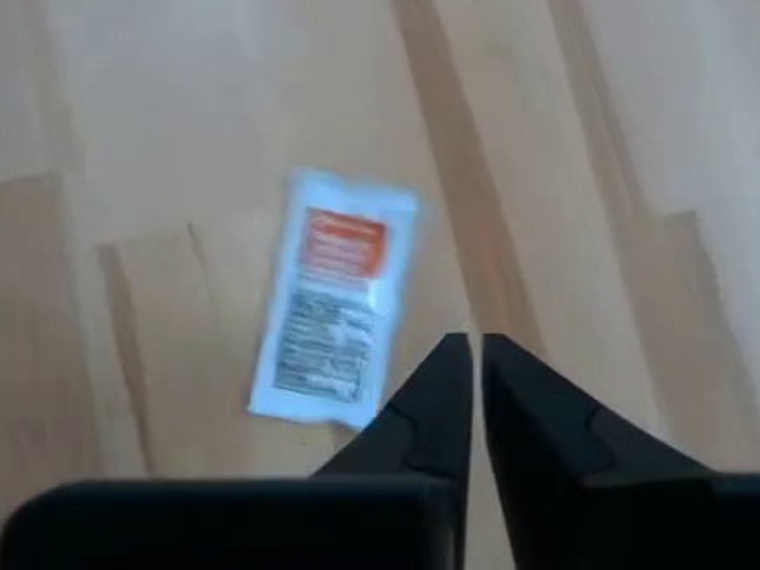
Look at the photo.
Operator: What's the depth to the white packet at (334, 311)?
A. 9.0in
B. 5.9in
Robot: B. 5.9in
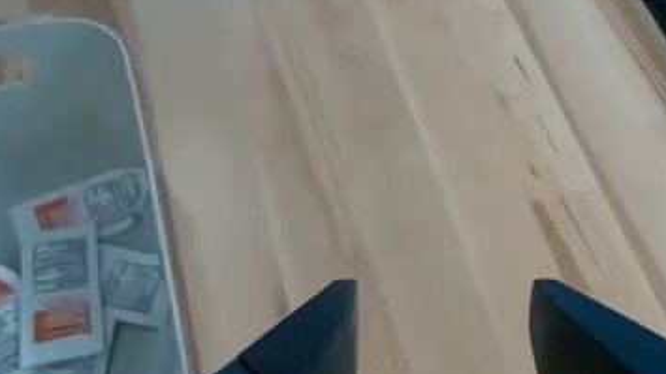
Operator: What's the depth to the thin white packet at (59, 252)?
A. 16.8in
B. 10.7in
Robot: B. 10.7in
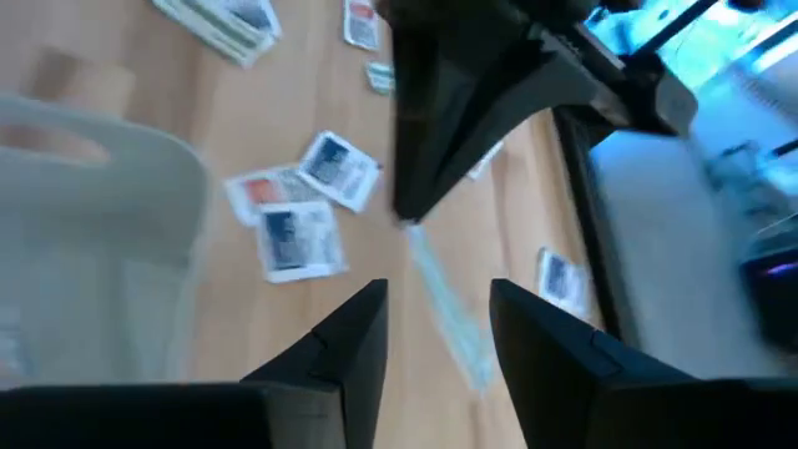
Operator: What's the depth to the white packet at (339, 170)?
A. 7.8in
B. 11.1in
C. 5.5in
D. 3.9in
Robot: B. 11.1in
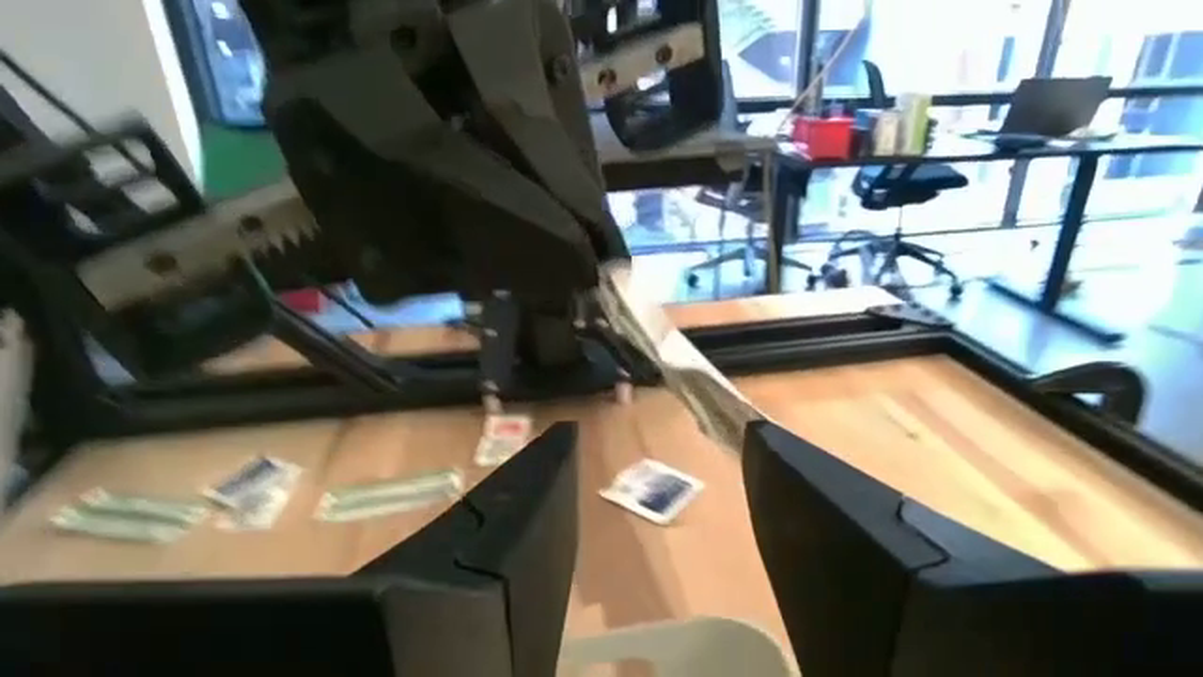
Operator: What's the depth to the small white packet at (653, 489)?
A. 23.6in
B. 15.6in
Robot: B. 15.6in
